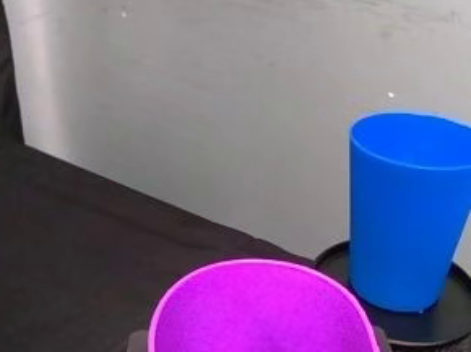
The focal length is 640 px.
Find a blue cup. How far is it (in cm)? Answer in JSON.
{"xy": [400, 213], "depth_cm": 27.7}
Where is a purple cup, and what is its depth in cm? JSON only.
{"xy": [263, 347], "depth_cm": 17.0}
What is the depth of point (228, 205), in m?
0.950
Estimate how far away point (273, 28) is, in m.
0.798
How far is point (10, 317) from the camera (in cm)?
43.6
